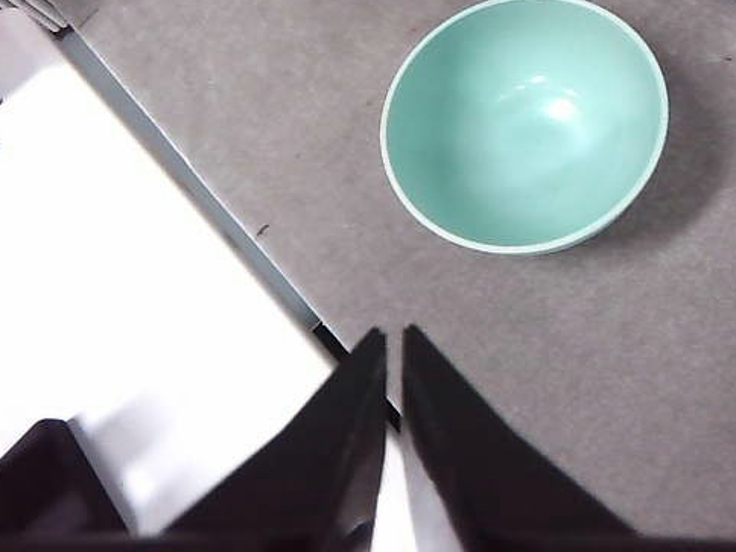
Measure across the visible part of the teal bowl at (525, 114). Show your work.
Physical span ≈ 12.3 cm
Edge pixels: (382, 123), (666, 123)
Span in the image = 666 - 382 = 284 px
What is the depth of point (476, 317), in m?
0.322
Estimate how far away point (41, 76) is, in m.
0.474
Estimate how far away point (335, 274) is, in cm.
35.3
